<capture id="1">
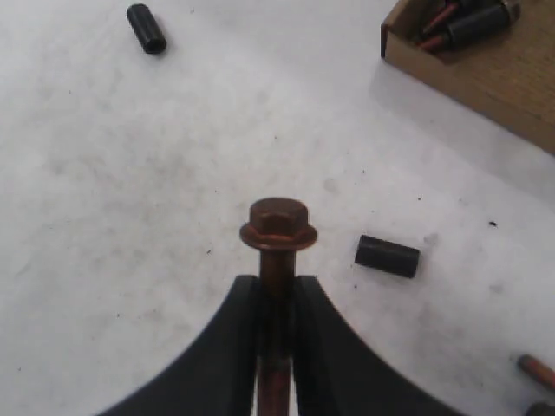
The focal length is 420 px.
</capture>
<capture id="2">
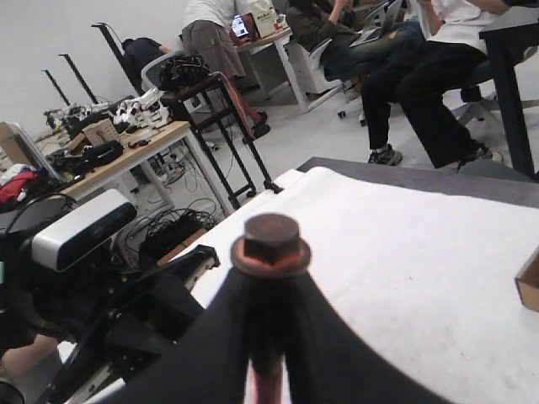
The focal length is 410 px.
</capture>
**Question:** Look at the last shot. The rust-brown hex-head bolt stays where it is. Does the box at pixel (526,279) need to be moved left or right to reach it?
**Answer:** Left.

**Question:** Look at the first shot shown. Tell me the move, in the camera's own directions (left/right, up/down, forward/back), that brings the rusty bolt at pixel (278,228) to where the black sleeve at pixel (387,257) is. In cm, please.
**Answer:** Right 6.2 centimeters, down 2.8 centimeters, forward 13.5 centimeters.

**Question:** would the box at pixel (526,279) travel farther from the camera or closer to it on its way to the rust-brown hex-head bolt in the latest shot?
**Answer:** Closer.

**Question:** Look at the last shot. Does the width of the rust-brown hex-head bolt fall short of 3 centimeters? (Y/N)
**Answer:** Y.

